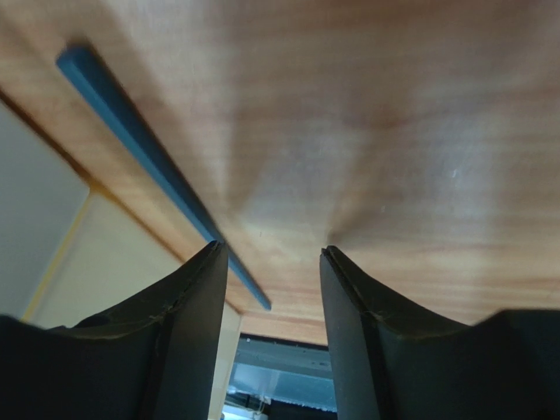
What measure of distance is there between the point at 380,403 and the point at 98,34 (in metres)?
0.10

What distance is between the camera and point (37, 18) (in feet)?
0.28

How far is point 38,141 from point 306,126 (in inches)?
3.60

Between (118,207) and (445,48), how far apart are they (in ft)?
0.45

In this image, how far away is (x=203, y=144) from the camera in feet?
0.37

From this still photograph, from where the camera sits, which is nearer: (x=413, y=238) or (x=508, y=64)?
(x=508, y=64)

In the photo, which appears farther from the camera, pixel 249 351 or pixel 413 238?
pixel 249 351

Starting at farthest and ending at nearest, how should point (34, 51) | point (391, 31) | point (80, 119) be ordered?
point (80, 119) → point (34, 51) → point (391, 31)

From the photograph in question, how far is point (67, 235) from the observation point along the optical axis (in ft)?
0.45

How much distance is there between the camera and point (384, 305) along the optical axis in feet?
0.28

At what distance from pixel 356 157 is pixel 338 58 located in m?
0.03

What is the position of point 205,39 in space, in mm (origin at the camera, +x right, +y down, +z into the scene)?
(-16, -37, 81)

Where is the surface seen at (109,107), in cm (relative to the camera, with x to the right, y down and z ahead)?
(-4.6, -2.8, 10.1)

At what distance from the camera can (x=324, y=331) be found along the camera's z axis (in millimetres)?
271

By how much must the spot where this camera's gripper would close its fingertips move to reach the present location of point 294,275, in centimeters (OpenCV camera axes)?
(1.1, 1.6, 3.9)

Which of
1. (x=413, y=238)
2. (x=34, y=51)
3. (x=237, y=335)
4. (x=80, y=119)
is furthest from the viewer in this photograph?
(x=237, y=335)

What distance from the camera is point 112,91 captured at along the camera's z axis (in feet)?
0.33

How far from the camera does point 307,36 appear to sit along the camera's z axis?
0.248 feet

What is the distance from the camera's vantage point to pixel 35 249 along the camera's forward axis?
0.408ft

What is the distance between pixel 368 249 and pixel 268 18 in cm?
9.9

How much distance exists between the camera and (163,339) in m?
0.07

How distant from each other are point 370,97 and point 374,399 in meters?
0.06

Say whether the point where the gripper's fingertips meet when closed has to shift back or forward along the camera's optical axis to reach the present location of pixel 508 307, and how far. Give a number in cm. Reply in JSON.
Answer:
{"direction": "forward", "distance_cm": 1.9}

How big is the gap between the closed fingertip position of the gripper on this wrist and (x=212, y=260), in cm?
2.9

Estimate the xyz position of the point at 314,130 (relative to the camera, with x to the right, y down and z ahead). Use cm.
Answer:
(0.9, -2.1, 9.8)

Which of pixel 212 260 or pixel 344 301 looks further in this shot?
pixel 212 260

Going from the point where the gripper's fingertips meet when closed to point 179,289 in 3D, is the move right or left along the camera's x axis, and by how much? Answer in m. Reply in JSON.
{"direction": "left", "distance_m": 0.022}
